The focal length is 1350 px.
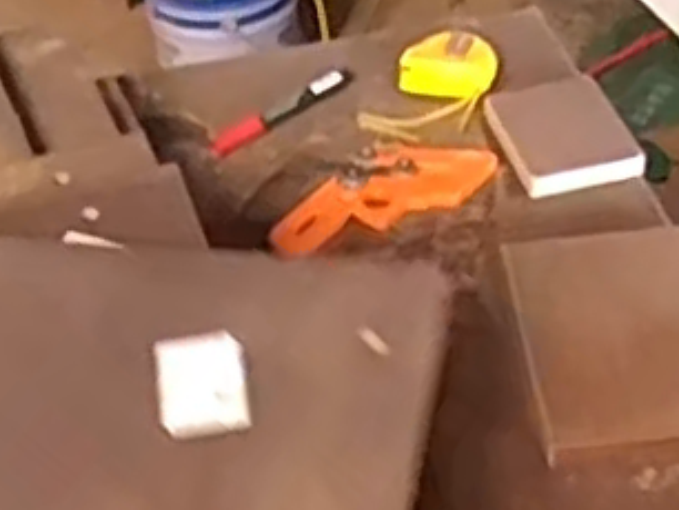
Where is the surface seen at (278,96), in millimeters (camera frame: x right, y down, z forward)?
(-50, -132, 1113)

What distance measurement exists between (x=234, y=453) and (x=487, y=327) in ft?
0.942

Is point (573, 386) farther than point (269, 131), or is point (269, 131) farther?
point (269, 131)

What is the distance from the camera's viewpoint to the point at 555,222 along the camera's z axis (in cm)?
97.4

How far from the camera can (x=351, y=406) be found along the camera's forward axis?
0.685 meters

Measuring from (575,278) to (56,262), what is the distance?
0.353m

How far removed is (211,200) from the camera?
3.378 ft

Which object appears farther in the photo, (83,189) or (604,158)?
(604,158)

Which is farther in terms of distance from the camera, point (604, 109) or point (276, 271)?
point (604, 109)

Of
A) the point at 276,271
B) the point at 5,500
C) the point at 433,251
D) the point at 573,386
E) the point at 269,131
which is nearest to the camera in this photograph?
the point at 5,500

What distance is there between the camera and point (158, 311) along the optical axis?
2.437ft

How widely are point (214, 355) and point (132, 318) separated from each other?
2.42 inches

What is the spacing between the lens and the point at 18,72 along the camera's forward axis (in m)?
1.075

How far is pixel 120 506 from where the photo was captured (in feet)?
2.107

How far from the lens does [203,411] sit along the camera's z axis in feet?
2.239

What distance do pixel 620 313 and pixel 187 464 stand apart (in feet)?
1.150

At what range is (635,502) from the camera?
80.1 cm

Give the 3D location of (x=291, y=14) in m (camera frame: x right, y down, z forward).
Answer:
(-0.085, -0.430, 2.395)

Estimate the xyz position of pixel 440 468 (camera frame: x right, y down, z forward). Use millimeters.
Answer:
(61, 129, 816)

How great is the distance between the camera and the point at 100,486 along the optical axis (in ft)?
2.135

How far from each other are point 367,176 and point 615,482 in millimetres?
330

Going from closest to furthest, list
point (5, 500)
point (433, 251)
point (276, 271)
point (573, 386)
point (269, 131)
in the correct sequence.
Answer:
point (5, 500) < point (276, 271) < point (573, 386) < point (433, 251) < point (269, 131)

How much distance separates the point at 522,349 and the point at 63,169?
1.075 feet
